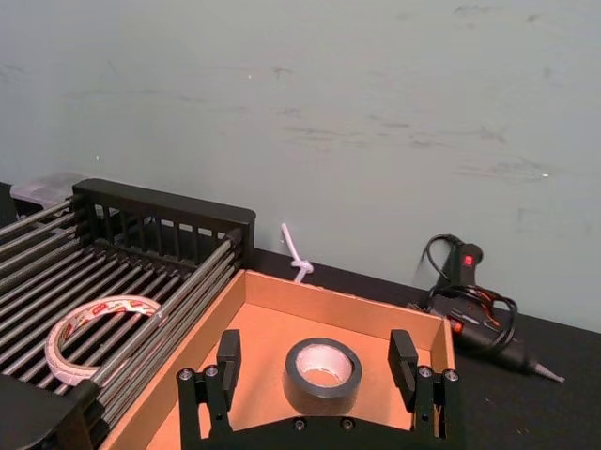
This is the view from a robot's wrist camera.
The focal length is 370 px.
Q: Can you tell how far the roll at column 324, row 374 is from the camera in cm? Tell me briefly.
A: It's about 30.5 cm away.
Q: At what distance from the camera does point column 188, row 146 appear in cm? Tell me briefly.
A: Close to 46.8 cm.
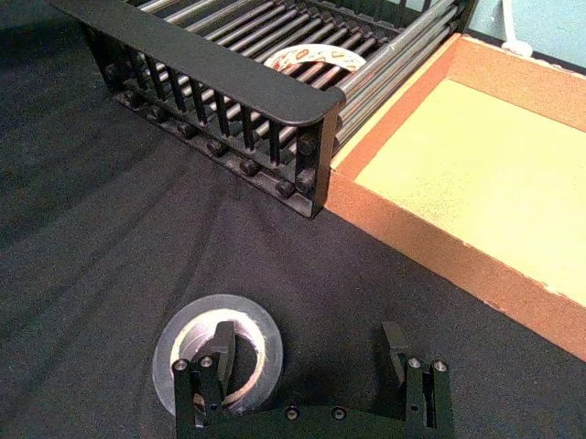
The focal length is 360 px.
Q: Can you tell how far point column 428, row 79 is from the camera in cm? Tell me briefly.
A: It's about 29.0 cm away.
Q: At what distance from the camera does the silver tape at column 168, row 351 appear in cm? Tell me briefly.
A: Close to 16.8 cm.
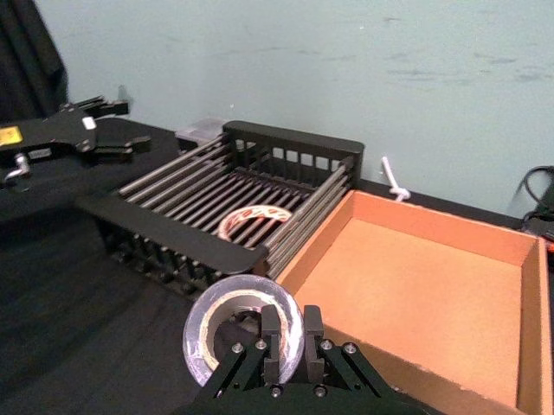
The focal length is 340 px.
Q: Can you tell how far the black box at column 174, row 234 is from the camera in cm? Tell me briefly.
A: It's about 28.2 cm away.
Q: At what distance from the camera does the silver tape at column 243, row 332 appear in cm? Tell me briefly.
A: Close to 30.1 cm.
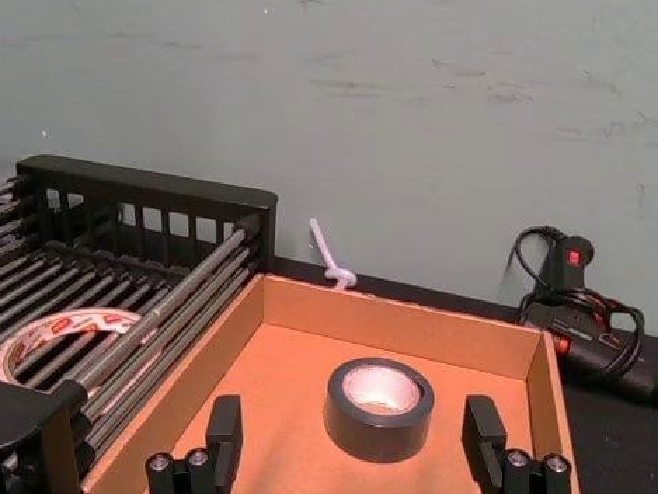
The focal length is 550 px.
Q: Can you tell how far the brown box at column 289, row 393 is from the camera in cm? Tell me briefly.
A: It's about 33.8 cm away.
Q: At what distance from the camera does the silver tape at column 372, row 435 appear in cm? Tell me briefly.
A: Close to 28.2 cm.
